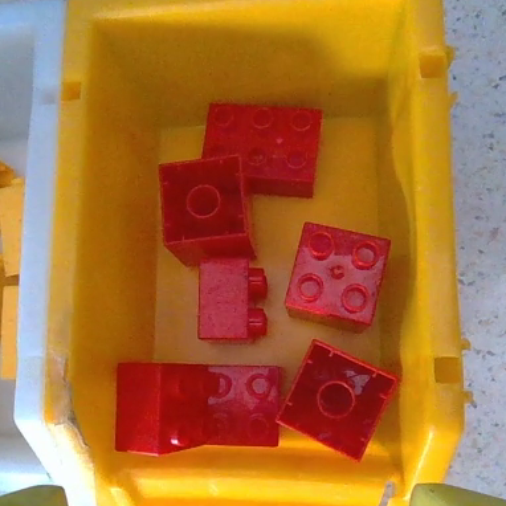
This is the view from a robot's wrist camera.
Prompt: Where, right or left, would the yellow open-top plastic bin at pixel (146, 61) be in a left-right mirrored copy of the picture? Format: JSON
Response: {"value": "right"}

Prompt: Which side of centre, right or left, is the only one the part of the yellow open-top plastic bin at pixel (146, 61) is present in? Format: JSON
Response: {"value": "left"}

